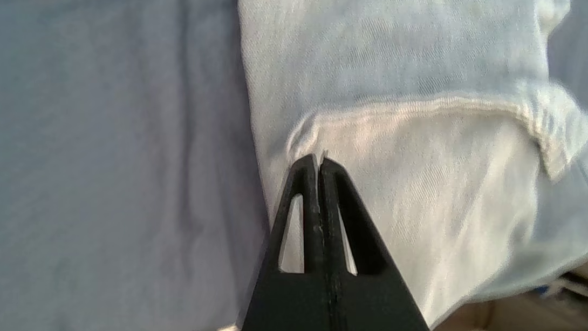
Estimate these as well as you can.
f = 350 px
How far does the point at (388, 132) lie from the point of view of this shot?
A) 106 mm B) 211 mm
B
How far does the point at (213, 96) lie from the point of view of this shot?
A) 208 mm B) 24 mm C) 102 mm D) 50 mm
A
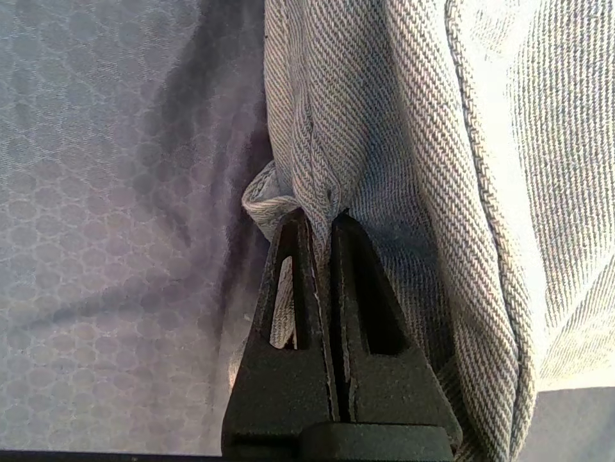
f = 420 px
How far does the point at (93, 233) lie from the point of view of this shot?
A) 56 mm B) 124 mm
B
How far does the point at (18, 20) lie from the point of view of this shot?
A) 43 mm B) 68 mm C) 108 mm
C
